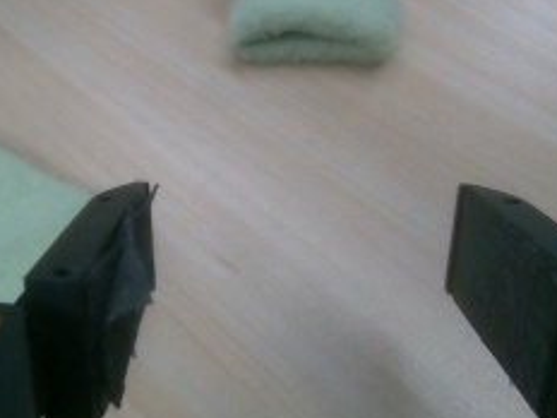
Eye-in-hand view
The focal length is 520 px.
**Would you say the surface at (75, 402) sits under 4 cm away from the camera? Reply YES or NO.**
NO

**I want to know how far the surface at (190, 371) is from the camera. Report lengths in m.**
0.13 m

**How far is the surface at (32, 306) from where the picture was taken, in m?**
0.07 m

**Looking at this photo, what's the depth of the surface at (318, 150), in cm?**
17 cm

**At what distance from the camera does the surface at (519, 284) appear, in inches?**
3 in

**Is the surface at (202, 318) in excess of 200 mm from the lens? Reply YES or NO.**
NO

